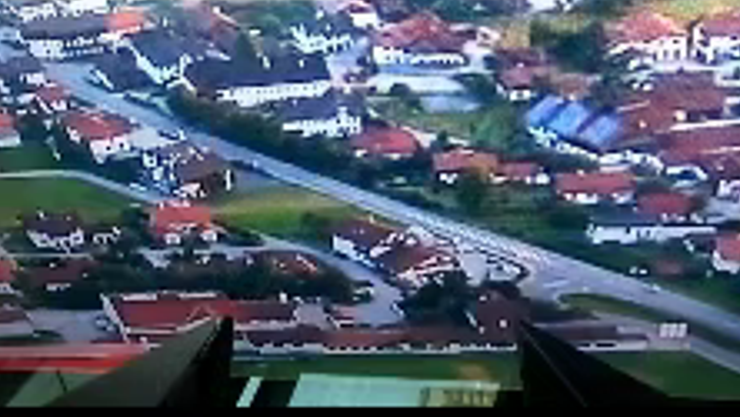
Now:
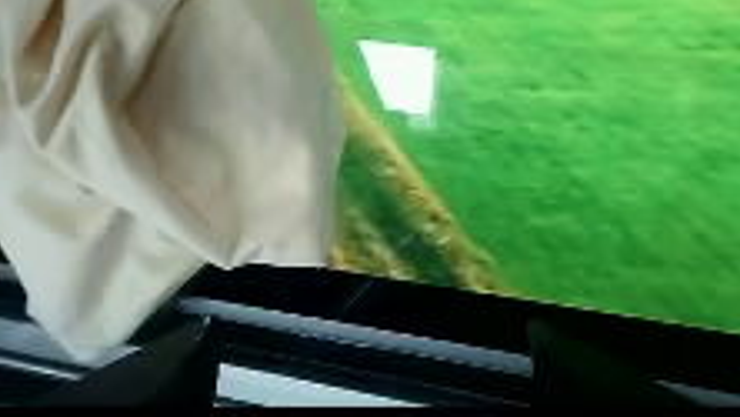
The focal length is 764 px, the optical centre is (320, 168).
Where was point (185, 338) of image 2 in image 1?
on the gripper
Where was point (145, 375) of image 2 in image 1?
on the gripper
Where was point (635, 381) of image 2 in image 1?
on the gripper
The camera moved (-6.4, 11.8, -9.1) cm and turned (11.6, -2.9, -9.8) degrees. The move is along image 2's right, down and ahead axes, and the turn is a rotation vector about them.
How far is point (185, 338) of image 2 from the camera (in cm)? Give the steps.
In image 1: it moves with the camera, so can't triangulate
Estimated depth: about 17.5 cm
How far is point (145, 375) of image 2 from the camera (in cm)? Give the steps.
In image 1: it moves with the camera, so can't triangulate
Estimated depth: about 15.2 cm
